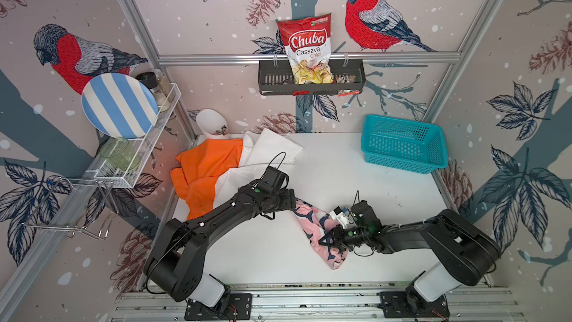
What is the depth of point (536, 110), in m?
0.674
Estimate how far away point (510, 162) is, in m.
0.764
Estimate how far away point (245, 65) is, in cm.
101.3
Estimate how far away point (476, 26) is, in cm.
84.9
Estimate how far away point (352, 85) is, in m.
0.911
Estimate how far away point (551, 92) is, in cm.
63.4
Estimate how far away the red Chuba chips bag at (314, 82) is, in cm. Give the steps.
Edges: (296, 83), (333, 80)
Actual size ≈ 14.0 cm
Size in the image = √((333 − 296)² + (83 − 80)²) = 37 px
Focal length ≈ 240 px
Depth = focal length × actual size / size in the image = 240 × 14.0 / 37 = 90.8 cm
